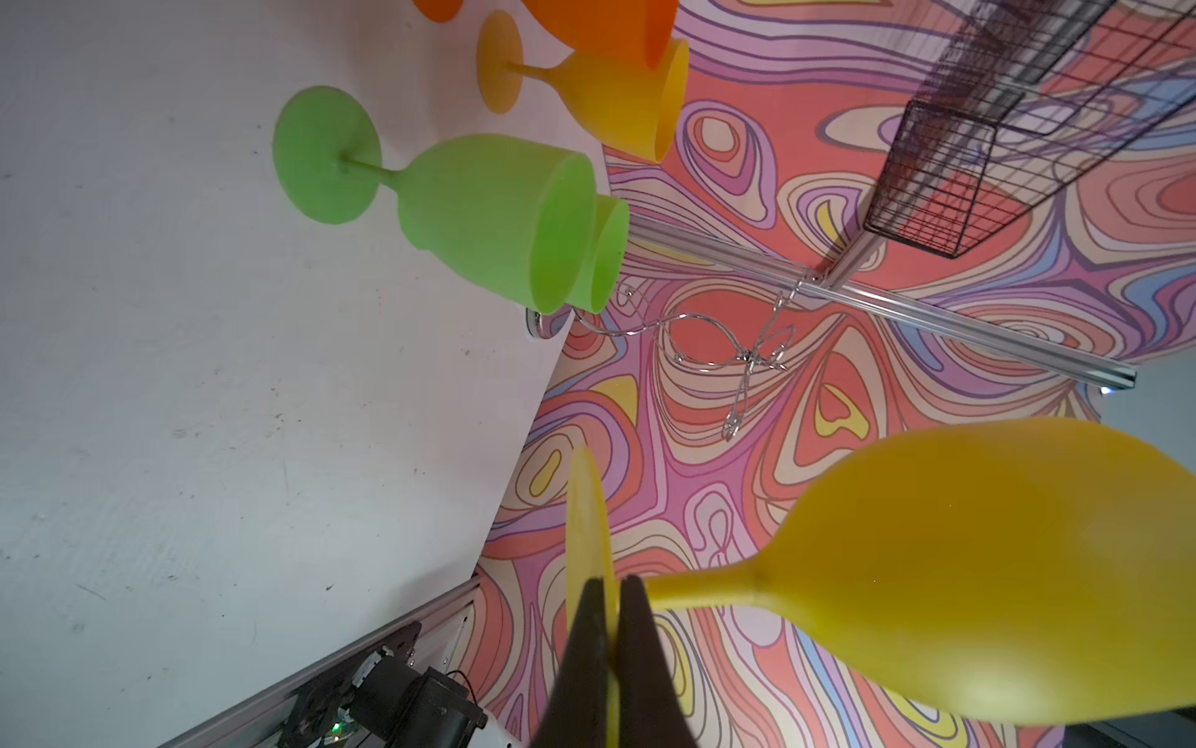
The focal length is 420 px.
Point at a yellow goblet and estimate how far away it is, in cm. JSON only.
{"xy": [625, 100], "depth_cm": 32.9}
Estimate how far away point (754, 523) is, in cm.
75.1
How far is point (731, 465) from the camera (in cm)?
78.0
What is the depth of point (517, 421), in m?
0.710
